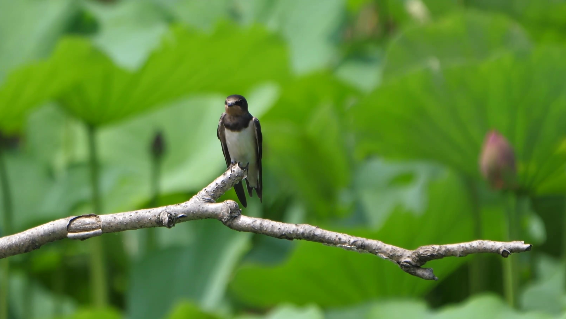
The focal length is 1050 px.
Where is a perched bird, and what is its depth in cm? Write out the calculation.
Position in the image: (242, 143)
Edges: (233, 94), (260, 201)
Span in pixels = sqrt((260 - 233)**2 + (201 - 94)**2) = 110 px
Actual span ~ 12.9 cm
Depth = focal length * actual span / span in pixels = 1050 * 12.9 / 110 = 123.1 cm
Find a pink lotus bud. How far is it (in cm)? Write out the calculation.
Position in the image: (498, 162)
Edges: (491, 130), (504, 189)
Span in pixels = sqrt((504 - 491)**2 + (189 - 130)**2) = 60 px
Actual span ~ 10.6 cm
Depth = focal length * actual span / span in pixels = 1050 * 10.6 / 60 = 185.5 cm
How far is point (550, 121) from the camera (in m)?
1.993
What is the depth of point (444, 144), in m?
2.071
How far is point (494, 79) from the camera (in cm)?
200.2
